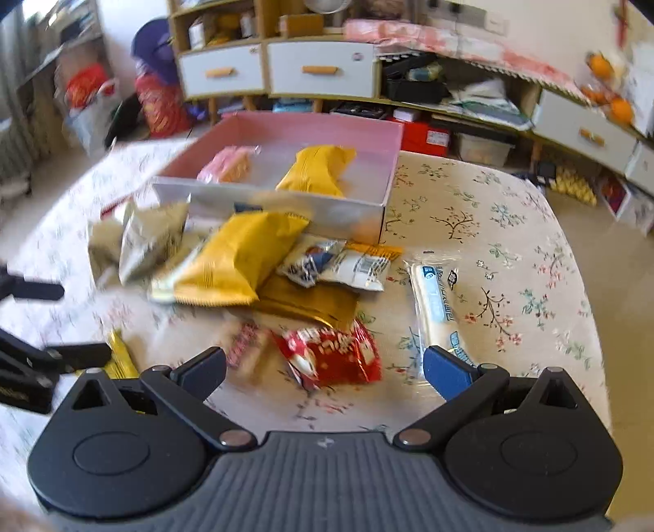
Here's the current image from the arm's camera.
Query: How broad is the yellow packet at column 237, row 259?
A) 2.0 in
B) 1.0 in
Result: A)
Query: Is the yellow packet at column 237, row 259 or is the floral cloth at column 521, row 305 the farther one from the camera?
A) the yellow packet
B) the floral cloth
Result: B)
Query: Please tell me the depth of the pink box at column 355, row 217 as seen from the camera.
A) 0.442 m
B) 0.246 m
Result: B)
